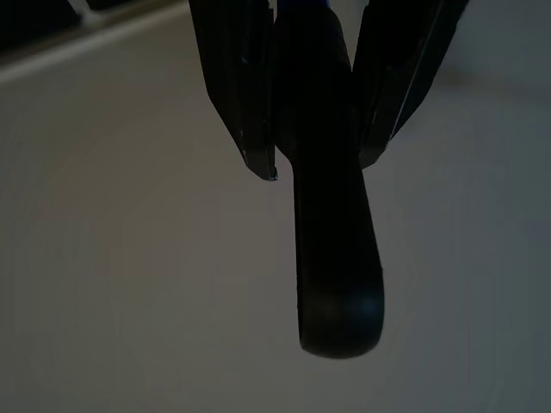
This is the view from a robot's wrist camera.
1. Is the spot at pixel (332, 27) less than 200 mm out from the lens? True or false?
True
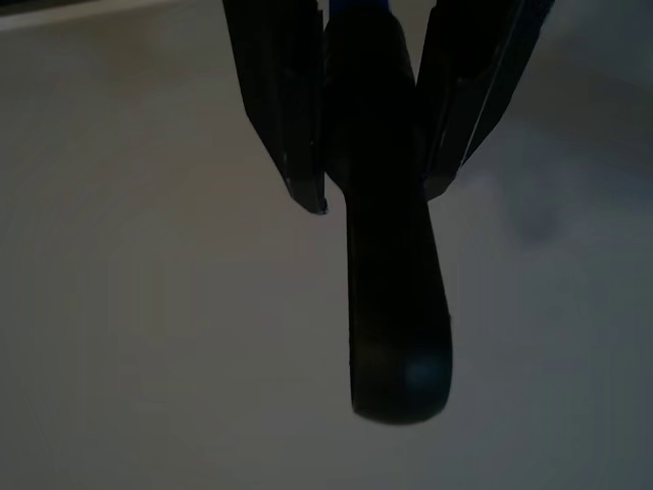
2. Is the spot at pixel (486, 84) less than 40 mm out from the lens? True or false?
False
